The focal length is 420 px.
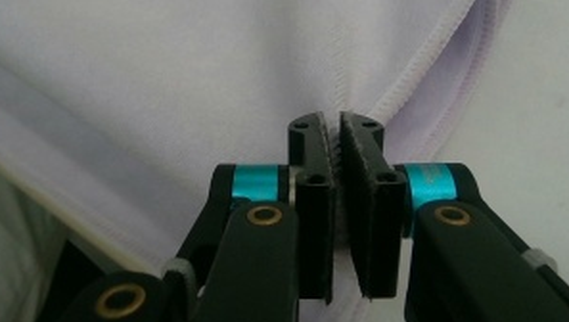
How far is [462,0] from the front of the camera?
13.9 centimetres

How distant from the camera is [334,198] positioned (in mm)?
81

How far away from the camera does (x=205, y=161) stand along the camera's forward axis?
0.140 m

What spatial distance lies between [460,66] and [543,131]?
4.0 centimetres

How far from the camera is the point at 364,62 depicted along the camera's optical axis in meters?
0.142

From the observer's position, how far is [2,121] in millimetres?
196

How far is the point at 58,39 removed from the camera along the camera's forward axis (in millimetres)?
174

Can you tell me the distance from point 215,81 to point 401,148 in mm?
76

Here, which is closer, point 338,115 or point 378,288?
point 378,288

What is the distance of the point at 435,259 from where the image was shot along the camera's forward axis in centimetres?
6.3

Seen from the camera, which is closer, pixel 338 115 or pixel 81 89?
pixel 338 115

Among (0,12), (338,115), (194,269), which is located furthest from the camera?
(0,12)

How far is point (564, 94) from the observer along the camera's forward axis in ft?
0.534

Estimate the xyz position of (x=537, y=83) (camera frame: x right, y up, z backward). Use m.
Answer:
(0.104, 0.032, -0.168)

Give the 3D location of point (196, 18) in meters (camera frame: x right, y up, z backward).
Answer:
(-0.039, 0.064, -0.183)

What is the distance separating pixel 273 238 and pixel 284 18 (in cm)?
12.6

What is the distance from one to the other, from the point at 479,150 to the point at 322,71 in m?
0.070

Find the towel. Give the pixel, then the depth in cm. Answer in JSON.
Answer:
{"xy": [200, 27], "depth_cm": 17.9}
